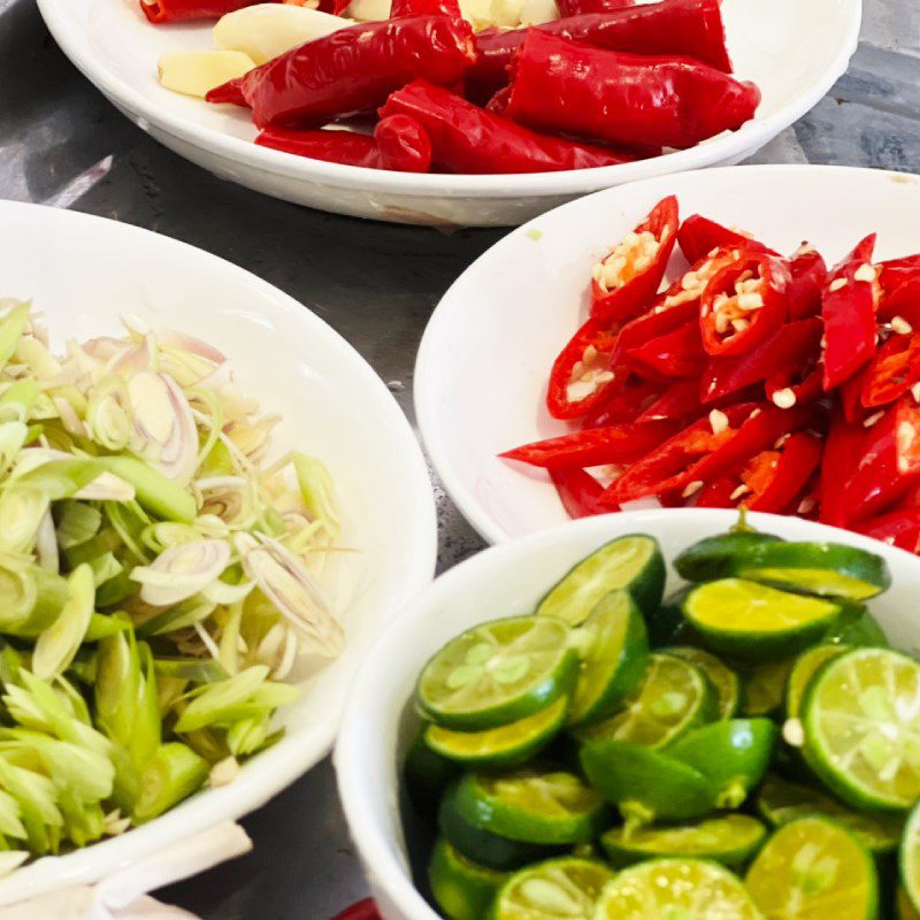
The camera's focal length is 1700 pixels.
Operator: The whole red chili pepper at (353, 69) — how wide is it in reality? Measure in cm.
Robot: 2.1 cm
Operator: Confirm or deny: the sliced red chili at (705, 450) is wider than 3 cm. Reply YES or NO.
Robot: NO
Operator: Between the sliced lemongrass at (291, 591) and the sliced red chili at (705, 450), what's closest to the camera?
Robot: The sliced lemongrass
